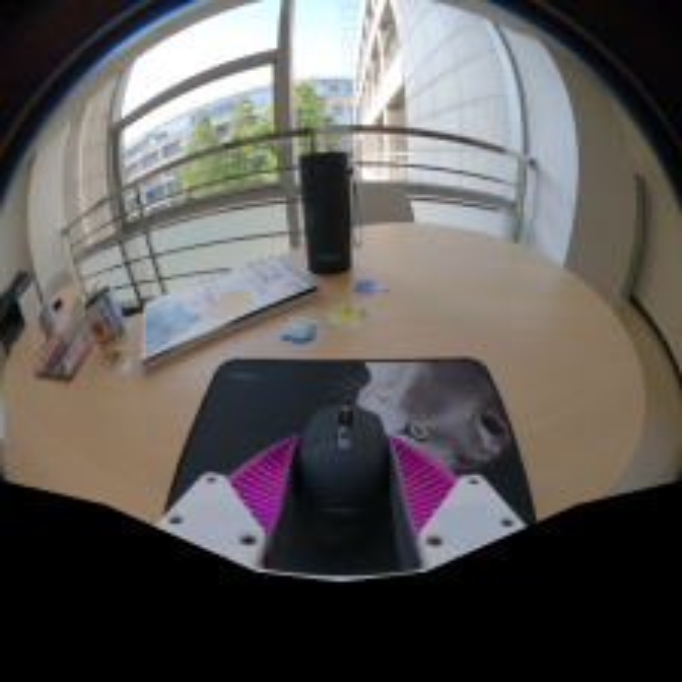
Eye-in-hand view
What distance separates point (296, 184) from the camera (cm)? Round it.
The camera is 136 centimeters from point (296, 184).
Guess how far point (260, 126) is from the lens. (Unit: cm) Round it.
Its depth is about 112 centimeters.
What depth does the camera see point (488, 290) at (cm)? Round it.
Somewhere near 40 centimeters.
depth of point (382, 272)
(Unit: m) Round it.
About 0.45 meters.
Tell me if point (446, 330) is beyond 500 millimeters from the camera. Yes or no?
No
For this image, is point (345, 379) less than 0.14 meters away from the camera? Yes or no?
No
